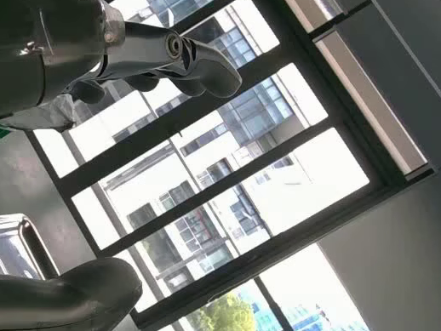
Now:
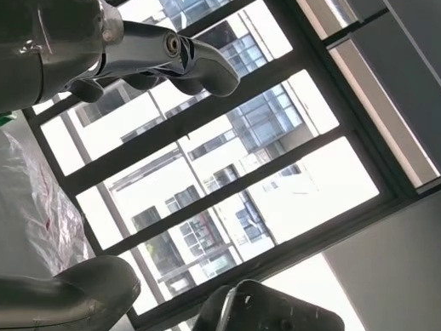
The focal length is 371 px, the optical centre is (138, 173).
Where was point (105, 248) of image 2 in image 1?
[103, 248]
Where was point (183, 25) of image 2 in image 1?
[171, 22]
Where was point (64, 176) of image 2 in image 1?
[59, 178]
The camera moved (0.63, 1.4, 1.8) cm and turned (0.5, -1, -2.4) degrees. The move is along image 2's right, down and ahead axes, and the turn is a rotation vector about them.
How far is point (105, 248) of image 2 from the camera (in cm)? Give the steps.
Match in image 1: (103, 248)
Lens distortion: small
Without the rotation = (103, 248) rotated by (-0.5, 1, 2.4) degrees = (106, 250)
Shift in y = 250 - 248 = 2 px, too small to triangulate
Estimated depth ≈ 314.4 cm
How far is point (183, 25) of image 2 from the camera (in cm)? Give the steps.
Match in image 1: (171, 22)
Lens distortion: small
Without the rotation = (171, 22) rotated by (-0.5, 1, 2.4) degrees = (184, 27)
Shift in y = 27 - 25 = 2 px, too small to triangulate
Estimated depth ≈ 308.6 cm
